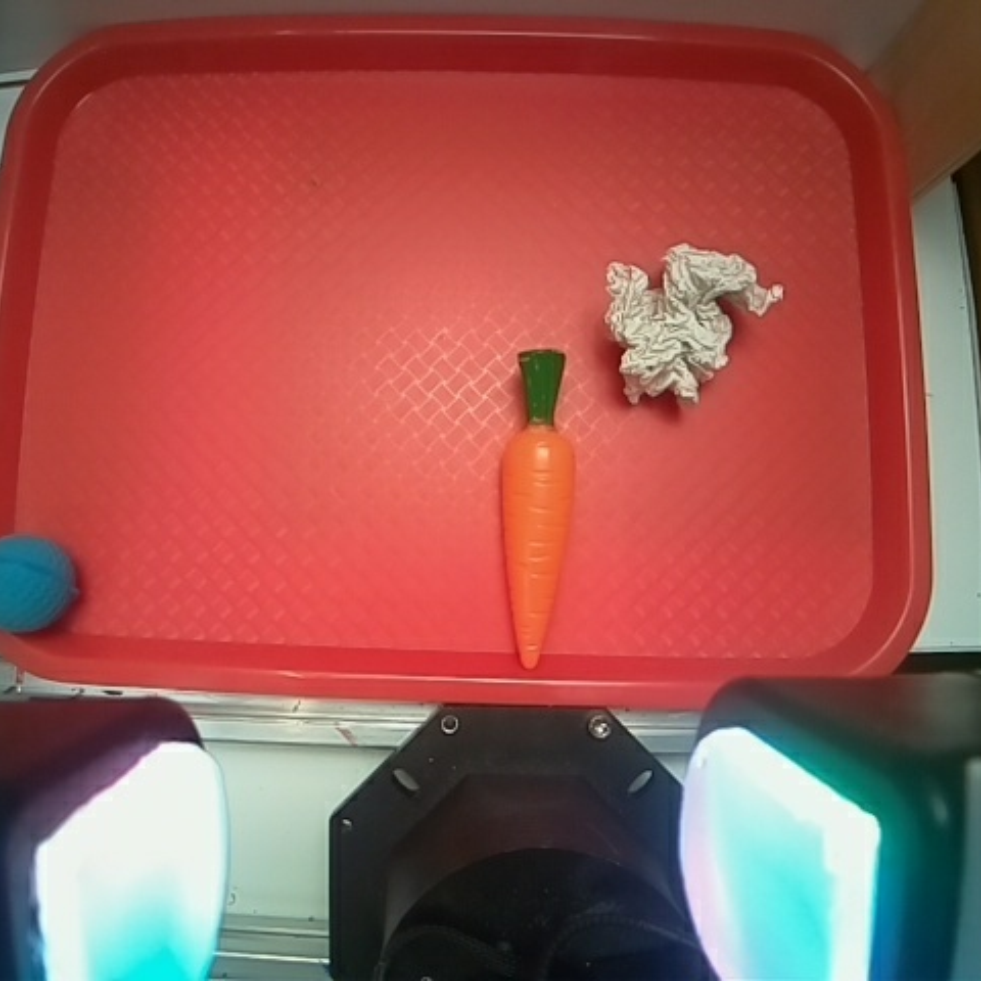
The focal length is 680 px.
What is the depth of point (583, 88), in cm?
31.3
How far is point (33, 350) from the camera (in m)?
0.305
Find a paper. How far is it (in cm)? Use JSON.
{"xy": [679, 319], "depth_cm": 27.6}
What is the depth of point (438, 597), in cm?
28.9
